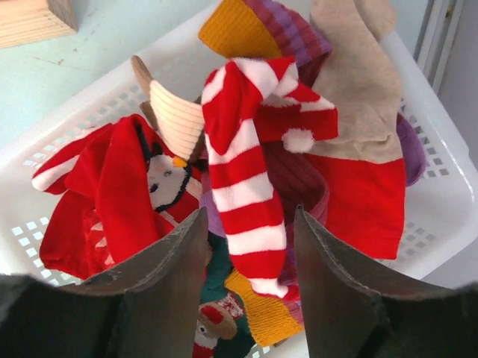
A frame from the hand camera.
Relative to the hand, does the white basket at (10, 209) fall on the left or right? left
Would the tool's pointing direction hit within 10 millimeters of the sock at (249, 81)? Nope.
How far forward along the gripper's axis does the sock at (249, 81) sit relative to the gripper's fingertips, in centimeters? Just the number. 7.3
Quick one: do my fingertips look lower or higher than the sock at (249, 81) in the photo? Lower.
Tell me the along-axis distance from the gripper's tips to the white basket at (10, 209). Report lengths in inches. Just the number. 2.4
